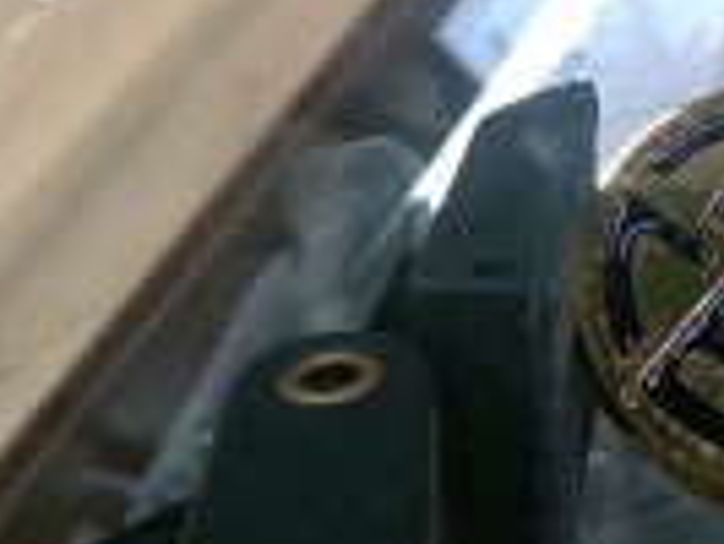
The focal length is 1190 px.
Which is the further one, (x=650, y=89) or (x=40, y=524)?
(x=650, y=89)

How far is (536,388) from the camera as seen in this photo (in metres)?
0.076

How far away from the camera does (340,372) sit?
77 millimetres

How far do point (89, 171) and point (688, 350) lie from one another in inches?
8.89

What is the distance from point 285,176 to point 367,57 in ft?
0.090

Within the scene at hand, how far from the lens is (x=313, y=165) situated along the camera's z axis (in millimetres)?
203

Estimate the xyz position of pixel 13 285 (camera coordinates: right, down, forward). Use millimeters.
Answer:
(-72, 2, 283)

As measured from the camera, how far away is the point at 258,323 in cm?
20.2

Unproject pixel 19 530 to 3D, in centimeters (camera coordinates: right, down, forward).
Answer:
(-4.6, 3.6, 18.9)

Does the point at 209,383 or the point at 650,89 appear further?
the point at 650,89

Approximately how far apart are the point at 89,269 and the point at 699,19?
142 millimetres

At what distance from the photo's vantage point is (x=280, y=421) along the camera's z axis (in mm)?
72

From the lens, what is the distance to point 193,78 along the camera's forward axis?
298mm

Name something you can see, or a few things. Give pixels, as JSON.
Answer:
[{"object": "clear plastic lid", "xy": [68, 40]}]

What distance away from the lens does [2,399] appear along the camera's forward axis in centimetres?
26.9

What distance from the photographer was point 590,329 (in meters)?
0.087

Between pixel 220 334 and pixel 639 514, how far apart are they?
0.072m
